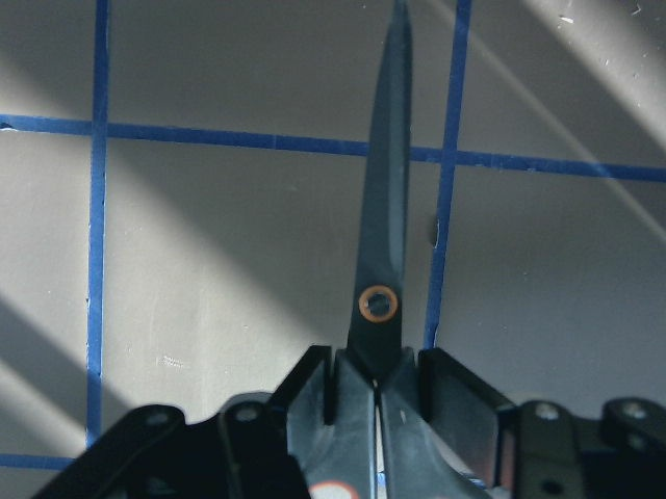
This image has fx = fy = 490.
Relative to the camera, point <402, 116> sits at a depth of 131 mm.
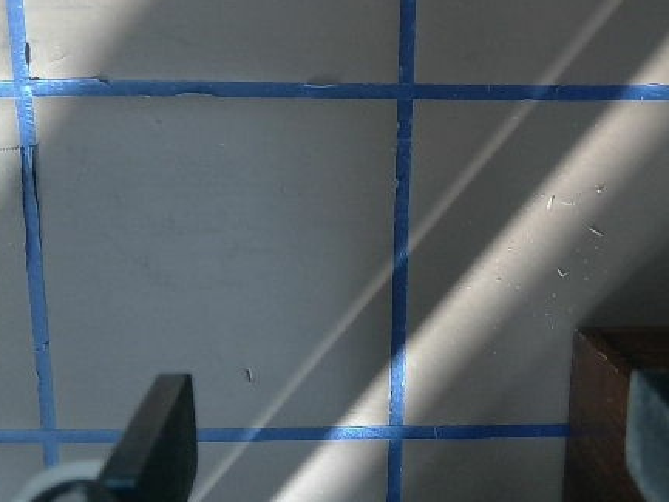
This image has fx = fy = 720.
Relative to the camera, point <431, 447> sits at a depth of 519 mm.
